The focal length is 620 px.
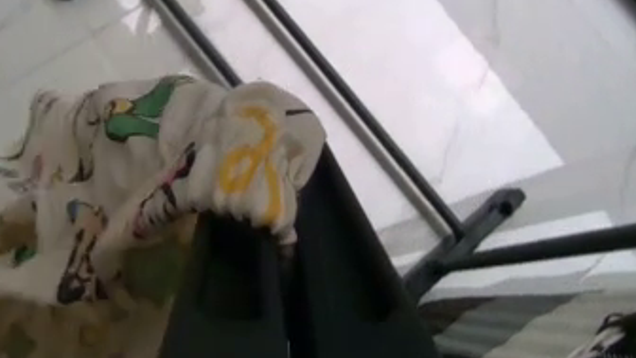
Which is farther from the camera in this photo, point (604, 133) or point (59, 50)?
point (604, 133)

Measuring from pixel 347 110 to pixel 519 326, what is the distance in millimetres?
477

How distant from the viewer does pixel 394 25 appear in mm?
1128

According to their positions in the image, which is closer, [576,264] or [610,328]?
[610,328]

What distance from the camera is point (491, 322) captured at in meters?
0.760

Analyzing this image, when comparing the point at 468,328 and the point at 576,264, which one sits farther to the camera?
the point at 576,264

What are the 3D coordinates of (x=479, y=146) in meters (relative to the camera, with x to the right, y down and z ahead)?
(0.276, -0.057, 1.130)

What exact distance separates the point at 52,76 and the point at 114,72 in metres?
0.097

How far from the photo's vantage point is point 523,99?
1.181 metres

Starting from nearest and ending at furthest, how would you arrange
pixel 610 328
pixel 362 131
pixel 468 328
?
pixel 610 328
pixel 468 328
pixel 362 131

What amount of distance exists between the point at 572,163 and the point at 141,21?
803 mm

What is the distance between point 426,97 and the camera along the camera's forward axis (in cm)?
111.6

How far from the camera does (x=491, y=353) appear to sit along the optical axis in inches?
26.14

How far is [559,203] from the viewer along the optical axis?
1157 millimetres

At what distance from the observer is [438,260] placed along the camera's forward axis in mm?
997

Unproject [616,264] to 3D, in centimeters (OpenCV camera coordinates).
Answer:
(50.7, 14.5, 116.1)

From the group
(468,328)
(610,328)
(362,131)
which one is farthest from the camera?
(362,131)

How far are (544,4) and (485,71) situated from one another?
0.204 metres

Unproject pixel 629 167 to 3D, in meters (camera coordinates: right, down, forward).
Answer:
(0.561, -0.023, 1.224)

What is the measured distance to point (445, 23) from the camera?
1.164m

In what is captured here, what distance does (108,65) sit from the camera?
3.069 ft

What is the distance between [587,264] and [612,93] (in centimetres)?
33.5

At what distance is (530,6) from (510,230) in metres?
0.440
